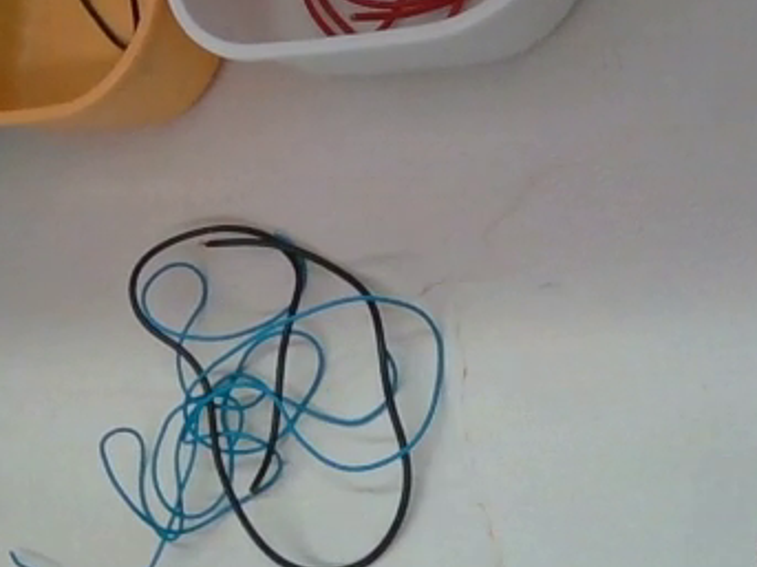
How far are the gripper fingertips from the orange bin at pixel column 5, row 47 (inches)? Leave out the unit.

16.6

